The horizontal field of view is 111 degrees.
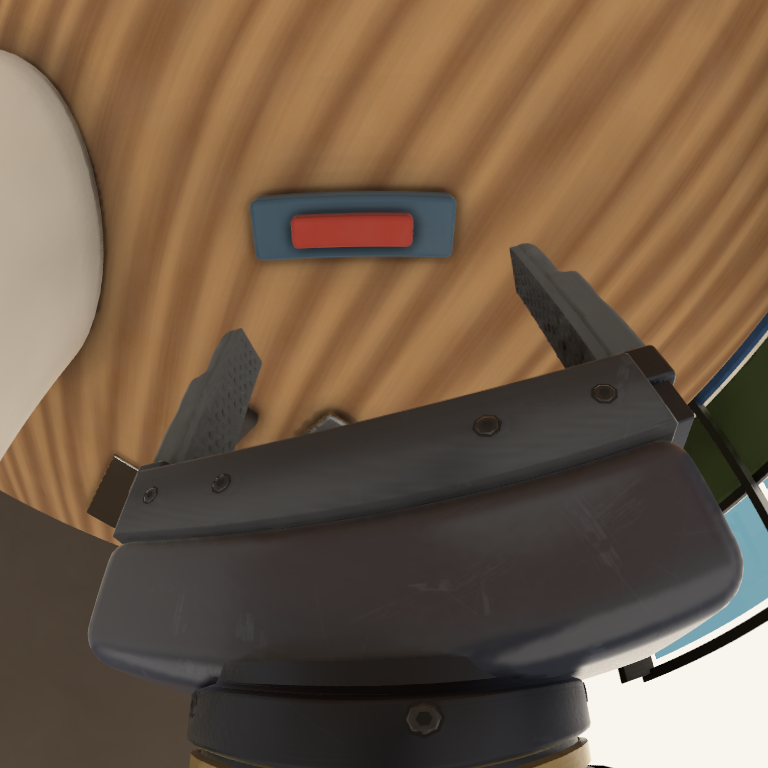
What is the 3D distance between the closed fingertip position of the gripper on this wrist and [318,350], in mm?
193

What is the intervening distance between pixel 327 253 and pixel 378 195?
53 millimetres

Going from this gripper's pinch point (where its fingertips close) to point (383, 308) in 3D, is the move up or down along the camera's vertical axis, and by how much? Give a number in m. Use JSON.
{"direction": "up", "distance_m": 0.030}

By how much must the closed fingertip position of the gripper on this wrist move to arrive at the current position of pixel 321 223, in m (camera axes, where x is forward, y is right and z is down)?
(0.083, -0.037, -0.072)

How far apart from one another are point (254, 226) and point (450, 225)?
0.13m

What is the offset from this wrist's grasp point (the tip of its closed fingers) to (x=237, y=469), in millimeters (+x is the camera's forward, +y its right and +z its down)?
(-81, -25, 47)

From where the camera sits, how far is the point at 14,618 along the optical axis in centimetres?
68.8

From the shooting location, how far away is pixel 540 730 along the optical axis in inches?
1.12

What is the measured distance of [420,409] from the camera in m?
0.07

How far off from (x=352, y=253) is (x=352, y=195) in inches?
1.61

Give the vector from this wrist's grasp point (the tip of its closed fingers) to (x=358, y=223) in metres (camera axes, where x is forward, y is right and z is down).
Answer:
(0.085, -0.013, -0.072)

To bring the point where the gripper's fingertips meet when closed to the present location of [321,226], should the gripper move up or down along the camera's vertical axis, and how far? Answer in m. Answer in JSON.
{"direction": "up", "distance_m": 0.071}

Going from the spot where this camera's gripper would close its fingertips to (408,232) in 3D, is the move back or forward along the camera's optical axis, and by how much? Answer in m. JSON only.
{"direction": "forward", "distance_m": 0.090}

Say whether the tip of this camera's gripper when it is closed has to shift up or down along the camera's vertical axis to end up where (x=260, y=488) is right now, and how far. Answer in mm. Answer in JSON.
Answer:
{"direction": "down", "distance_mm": 49}

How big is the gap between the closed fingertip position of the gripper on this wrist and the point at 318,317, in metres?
0.17

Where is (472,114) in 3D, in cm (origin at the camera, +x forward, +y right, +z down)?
(21.8, 5.9, -18.1)

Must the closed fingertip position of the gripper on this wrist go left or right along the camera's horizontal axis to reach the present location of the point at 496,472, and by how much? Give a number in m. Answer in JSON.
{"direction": "right", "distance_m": 0.020}

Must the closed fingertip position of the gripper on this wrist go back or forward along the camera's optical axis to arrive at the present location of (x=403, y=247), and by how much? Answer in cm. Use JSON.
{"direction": "forward", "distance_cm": 10.6}

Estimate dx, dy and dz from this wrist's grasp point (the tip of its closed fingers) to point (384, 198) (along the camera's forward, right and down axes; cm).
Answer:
(8.5, 0.4, -9.0)

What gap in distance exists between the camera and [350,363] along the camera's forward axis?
34.9 centimetres
